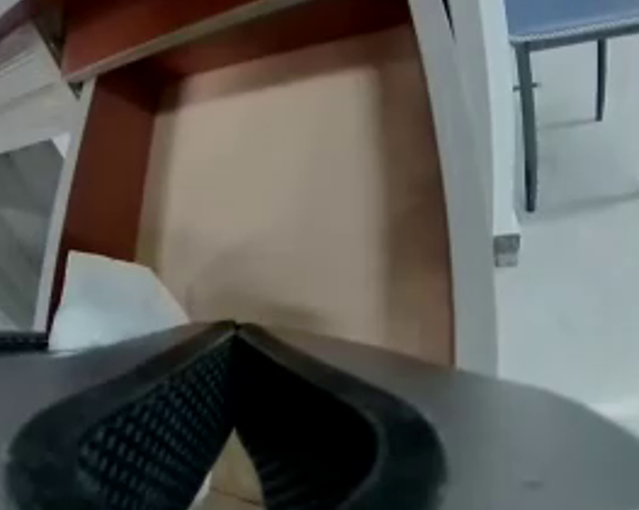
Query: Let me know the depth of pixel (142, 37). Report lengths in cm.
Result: 13.7 cm
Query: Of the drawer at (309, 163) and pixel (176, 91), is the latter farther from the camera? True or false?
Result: true
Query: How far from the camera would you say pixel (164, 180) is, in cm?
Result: 20.8 cm
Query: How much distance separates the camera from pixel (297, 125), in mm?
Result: 181 mm
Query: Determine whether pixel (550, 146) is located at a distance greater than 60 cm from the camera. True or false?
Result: true
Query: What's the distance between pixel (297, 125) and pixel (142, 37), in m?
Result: 0.091 m
